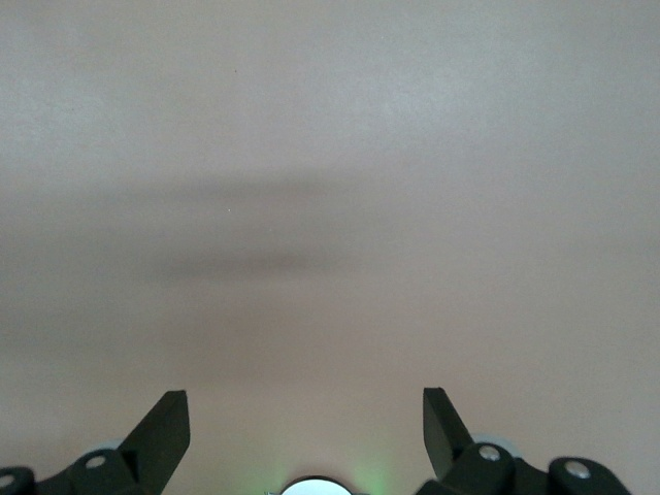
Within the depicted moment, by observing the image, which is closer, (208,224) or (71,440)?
(208,224)

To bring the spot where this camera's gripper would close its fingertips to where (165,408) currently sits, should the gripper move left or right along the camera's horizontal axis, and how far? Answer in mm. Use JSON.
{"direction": "left", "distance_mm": 45}

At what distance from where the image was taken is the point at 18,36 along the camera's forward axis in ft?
1.71

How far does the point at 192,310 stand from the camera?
62.6 centimetres

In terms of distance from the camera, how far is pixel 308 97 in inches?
20.88

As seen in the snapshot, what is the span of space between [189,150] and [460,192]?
0.38 metres

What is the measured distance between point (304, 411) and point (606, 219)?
1.807 feet

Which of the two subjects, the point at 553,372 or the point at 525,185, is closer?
the point at 525,185

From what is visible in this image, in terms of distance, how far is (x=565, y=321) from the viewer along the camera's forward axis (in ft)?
1.99

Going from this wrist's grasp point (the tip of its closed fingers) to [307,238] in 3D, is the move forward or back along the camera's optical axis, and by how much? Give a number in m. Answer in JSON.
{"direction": "forward", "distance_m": 0.422}

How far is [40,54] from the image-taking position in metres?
0.53

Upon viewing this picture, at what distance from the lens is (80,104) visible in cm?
54.4

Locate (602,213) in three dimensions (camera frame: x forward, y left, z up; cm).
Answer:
(55.8, -38.1, 5.0)

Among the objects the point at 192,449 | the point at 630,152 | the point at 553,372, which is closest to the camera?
the point at 630,152

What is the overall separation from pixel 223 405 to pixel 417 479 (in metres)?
0.37

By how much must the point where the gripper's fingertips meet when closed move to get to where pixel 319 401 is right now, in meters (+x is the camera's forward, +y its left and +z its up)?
(0.501, 0.012, -0.195)

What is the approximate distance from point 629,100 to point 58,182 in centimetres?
79.5

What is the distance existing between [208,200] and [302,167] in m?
0.14

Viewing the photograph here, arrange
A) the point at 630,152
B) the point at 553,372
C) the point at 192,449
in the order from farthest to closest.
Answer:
the point at 192,449 → the point at 553,372 → the point at 630,152

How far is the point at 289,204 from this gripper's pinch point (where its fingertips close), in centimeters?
43.0

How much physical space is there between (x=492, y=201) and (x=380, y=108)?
0.20m

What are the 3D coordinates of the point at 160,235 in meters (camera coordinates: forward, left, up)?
(0.593, 0.257, 0.020)

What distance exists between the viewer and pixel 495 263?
586 mm

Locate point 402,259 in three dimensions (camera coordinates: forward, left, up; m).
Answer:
(0.589, -0.103, -0.015)

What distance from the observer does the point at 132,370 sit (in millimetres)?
662

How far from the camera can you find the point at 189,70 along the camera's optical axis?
526 millimetres

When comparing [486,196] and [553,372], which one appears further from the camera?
[553,372]
